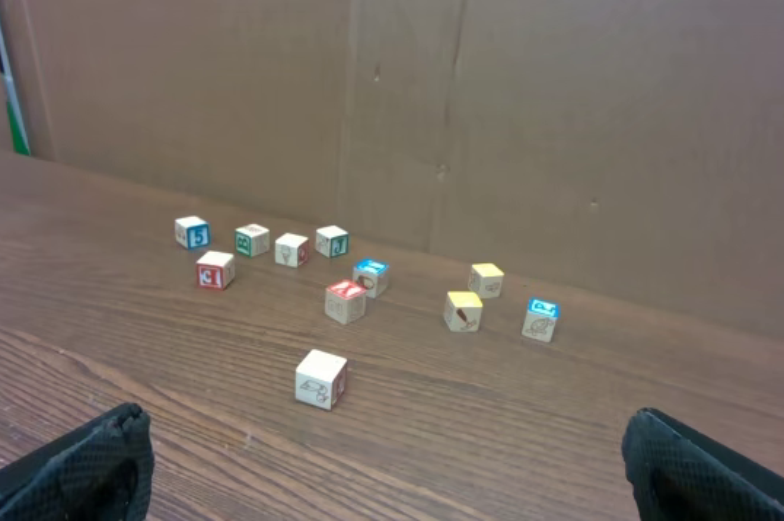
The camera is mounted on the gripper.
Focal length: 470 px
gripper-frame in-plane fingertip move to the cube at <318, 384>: 6.2 cm left / 16.4 cm down.
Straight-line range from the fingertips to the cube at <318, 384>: 27.4 cm.
